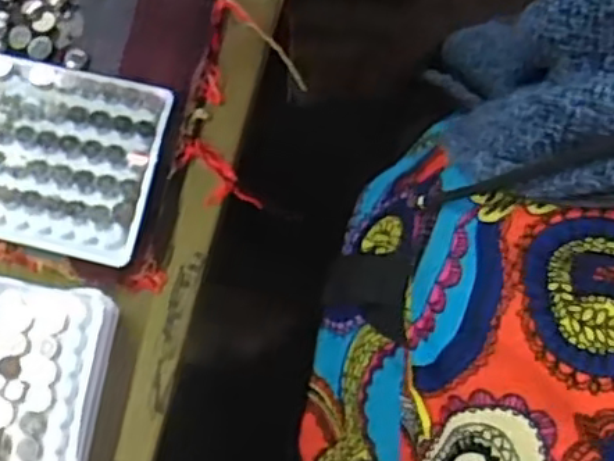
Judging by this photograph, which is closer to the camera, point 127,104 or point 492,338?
point 492,338

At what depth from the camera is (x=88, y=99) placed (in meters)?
0.408

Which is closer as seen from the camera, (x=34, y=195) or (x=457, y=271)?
(x=457, y=271)

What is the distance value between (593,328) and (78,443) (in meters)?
0.225

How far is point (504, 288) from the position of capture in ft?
1.069

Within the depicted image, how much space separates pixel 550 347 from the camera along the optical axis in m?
0.307

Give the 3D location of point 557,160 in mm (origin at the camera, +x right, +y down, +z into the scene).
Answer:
(83, -23, 282)

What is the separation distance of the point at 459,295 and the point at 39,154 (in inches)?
8.32

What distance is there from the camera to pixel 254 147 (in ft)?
2.156

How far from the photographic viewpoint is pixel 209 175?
0.423 meters

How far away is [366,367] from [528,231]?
0.194 metres

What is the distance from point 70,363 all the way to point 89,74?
14.6 cm

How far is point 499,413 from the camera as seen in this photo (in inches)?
12.99

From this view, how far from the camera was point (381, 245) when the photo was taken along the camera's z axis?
500mm

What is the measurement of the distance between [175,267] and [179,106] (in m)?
0.083

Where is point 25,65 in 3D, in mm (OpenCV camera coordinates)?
(-143, -84, 412)

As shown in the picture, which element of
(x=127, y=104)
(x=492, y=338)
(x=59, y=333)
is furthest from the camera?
(x=127, y=104)

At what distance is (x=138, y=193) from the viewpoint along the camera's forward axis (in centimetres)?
39.7

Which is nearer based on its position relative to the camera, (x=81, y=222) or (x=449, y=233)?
(x=449, y=233)

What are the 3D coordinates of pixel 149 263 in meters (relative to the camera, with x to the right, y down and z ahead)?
(-0.078, 0.016, 0.402)

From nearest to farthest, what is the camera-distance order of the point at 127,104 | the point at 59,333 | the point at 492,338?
the point at 492,338, the point at 59,333, the point at 127,104

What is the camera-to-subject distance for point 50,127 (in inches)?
15.82

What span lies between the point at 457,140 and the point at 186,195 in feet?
0.465
